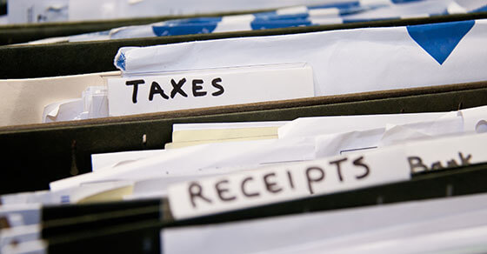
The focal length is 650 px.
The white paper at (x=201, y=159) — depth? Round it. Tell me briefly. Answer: Maybe 7 in.
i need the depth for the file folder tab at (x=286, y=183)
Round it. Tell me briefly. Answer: Somewhere near 6 in.
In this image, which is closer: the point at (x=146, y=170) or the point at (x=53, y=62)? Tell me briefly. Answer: The point at (x=146, y=170) is in front.
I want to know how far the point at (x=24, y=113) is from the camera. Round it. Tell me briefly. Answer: Around 8 in.
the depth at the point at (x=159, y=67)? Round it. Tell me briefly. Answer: Roughly 8 in.
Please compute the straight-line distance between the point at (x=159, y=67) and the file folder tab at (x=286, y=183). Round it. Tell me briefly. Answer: Approximately 3 in.
